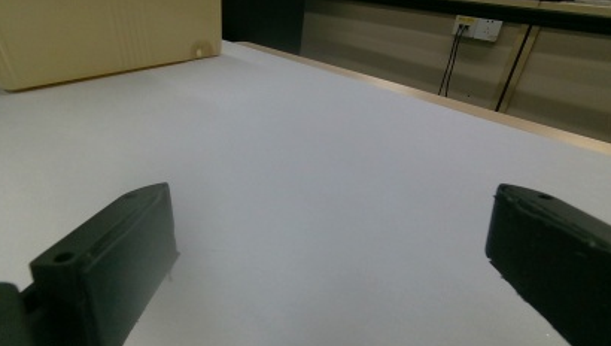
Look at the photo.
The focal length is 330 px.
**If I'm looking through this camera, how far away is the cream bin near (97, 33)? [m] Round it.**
0.43

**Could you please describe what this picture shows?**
The picture shows a pale tabletop seen between two dark gripper fingers, with part of a yellowish-beige container at the upper left and a wall socket with cables in the background.

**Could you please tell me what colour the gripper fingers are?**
The gripper fingers are a very dark colour, close to black.

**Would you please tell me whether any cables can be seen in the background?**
Yes, there are dark cables hanging in the background.

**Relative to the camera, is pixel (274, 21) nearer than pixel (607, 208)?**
No.

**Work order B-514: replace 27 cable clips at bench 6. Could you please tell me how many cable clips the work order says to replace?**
27 cable clips

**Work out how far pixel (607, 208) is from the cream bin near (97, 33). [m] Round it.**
0.59

